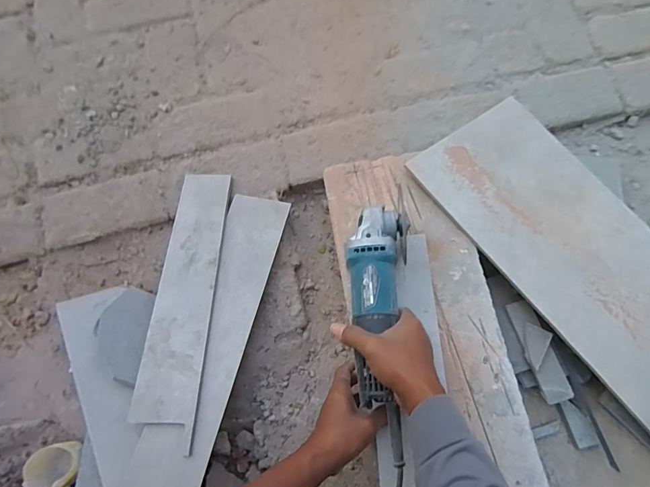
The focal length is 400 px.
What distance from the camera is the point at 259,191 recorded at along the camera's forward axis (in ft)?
2.305

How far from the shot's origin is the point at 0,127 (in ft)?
2.662

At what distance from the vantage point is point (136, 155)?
0.754 meters

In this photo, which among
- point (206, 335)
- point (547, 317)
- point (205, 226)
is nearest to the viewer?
point (547, 317)

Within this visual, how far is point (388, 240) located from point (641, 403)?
39.6cm

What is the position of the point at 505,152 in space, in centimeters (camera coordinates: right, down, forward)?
(29.0, -14.3, 62.7)

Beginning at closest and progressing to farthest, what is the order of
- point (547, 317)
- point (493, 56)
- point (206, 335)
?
point (547, 317), point (206, 335), point (493, 56)

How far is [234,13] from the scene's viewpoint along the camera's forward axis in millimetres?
859

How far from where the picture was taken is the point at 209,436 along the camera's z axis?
52.5cm

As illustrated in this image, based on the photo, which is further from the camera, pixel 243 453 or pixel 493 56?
pixel 493 56

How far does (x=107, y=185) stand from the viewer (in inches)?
29.11

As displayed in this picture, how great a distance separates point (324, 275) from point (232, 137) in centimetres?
30.3

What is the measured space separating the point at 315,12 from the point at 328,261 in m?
0.520

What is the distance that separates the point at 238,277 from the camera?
632 millimetres

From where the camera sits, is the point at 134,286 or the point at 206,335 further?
the point at 134,286

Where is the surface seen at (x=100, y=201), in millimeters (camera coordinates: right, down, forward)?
(-388, -68, 727)

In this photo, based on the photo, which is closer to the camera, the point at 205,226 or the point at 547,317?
the point at 547,317

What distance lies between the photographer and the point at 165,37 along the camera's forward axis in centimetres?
84.6

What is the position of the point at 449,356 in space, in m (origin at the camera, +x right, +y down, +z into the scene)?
(0.167, 0.152, 0.508)

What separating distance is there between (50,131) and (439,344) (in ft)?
2.610

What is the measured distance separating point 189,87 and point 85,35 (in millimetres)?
261

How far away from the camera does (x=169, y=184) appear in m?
0.729

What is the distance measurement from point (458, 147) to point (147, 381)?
58.2 centimetres
